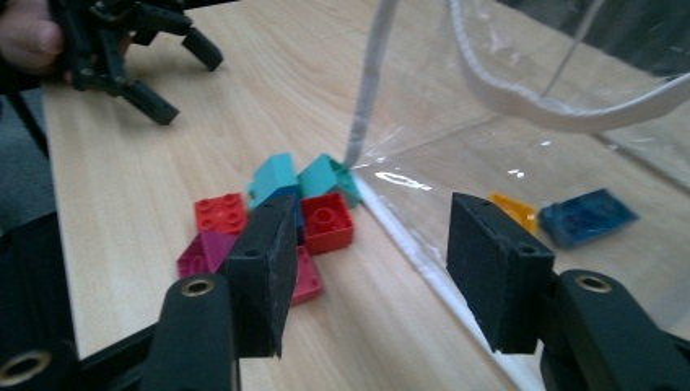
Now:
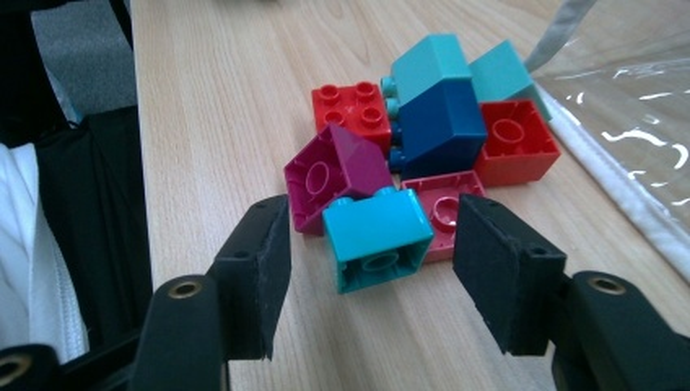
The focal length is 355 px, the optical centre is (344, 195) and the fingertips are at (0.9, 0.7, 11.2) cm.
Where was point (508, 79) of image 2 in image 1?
[323, 180]
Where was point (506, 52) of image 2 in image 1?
[321, 163]
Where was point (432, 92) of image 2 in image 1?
[272, 196]
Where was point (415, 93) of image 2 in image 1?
[264, 197]
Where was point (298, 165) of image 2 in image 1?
[185, 259]
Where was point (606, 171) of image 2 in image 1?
[395, 231]
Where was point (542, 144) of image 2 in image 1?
[344, 221]
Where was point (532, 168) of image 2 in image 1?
[342, 238]
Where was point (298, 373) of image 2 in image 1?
out of view
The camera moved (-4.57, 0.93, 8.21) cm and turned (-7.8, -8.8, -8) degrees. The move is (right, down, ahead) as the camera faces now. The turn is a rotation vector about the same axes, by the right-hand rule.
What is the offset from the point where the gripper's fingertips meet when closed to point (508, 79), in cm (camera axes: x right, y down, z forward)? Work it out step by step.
Same point in image 1: (323, 180)
Lens distortion: small
Corrected for the turn = (323, 180) rotated by (7.8, 8.8, 8) degrees = (383, 132)
Shift in x = 383 - 508 = -125 px
Pixels from centre = 383 - 344 = 39 px
Depth = (focal length * move right - pixels from centre * move ahead) / shift = (355 * (-4.57) - 39 * 8.21) / (-125) = (-1622.35 - 320.19) / (-125) = -1942.54 / (-125) = 15.5 cm
Right of the camera = (x - centre x) * depth / focal length = (508 - 344) * 15.5 / 355 = 7.2 cm
Down from the camera = (y - centre y) * depth / focal length = (79 - 195) * 15.5 / 355 = -5.1 cm
Offset = (right, down, depth) - fingertips = (7.2, -5.1, 15.5) - (0.9, 0.7, 11.2) = (6.3, -5.8, 4.3) cm
Would closing now pinch that exact spot? no
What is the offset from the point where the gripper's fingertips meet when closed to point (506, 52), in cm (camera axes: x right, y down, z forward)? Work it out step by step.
Same point in image 1: (321, 163)
Lens distortion: small
Corrected for the turn = (321, 163) rotated by (7.8, 8.8, 8) degrees = (384, 114)
Shift in x = 384 - 506 = -122 px
Pixels from centre = 384 - 344 = 40 px
Depth = (focal length * move right - pixels from centre * move ahead) / shift = (355 * (-4.57) - 40 * 8.21) / (-122) = (-1622.35 - 328.4) / (-122) = -1950.75 / (-122) = 16.0 cm
Right of the camera = (x - centre x) * depth / focal length = (506 - 344) * 16.0 / 355 = 7.3 cm
Down from the camera = (y - centre y) * depth / focal length = (52 - 195) * 16.0 / 355 = -6.4 cm
Offset = (right, down, depth) - fingertips = (7.3, -6.4, 16.0) - (0.9, 0.7, 11.2) = (6.4, -7.1, 4.8) cm
Would closing now pinch that exact spot? no
